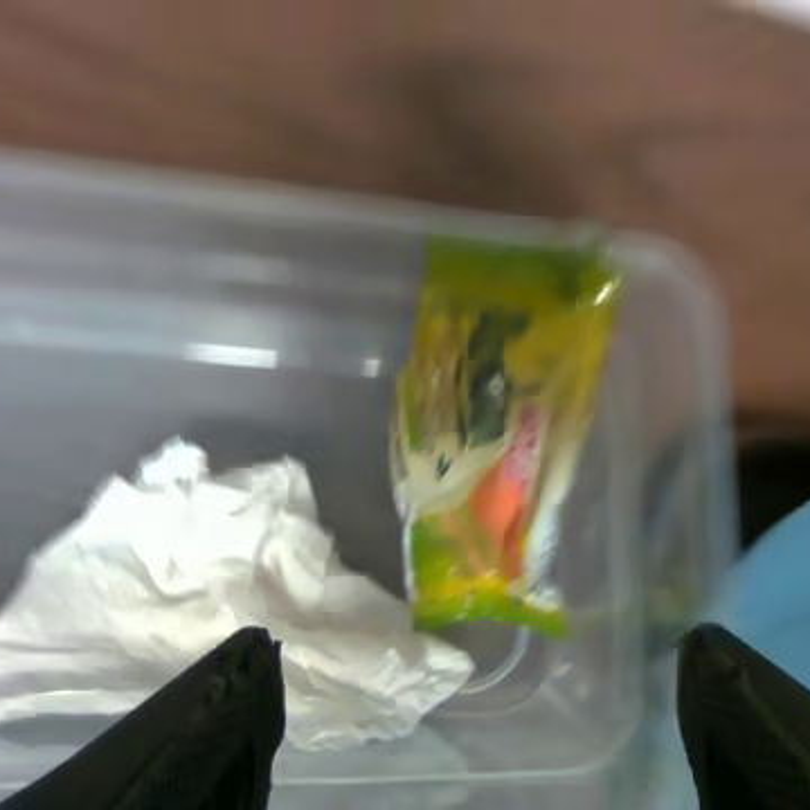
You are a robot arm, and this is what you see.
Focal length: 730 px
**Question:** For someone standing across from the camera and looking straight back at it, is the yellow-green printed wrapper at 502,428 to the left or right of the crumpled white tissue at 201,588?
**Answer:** left

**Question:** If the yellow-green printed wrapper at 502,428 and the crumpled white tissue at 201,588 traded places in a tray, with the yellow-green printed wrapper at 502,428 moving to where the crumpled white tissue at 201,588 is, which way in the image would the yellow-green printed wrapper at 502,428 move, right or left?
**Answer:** left

